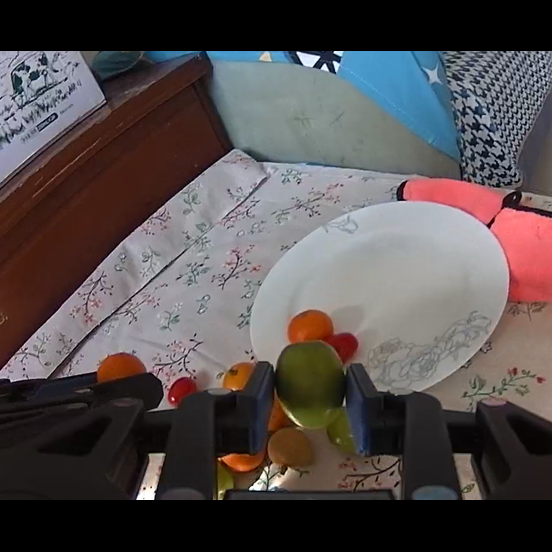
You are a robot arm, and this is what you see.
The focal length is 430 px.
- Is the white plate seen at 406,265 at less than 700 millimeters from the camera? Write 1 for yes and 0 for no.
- 1
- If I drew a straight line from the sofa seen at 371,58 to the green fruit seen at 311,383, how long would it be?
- Approximately 357 millimeters.
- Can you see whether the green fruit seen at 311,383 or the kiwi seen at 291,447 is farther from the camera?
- The kiwi.
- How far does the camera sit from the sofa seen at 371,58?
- Approximately 375 millimeters.
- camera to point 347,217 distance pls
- Approximately 403 millimeters.
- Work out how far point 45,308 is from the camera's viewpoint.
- Approximately 444 millimeters.
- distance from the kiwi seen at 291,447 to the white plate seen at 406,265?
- Approximately 176 millimeters.
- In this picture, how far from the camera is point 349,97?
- Approximately 429 millimeters.
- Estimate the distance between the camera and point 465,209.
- Approximately 342 millimeters.
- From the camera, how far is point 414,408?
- Approximately 88 millimeters.
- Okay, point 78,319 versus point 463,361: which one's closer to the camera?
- Point 463,361.
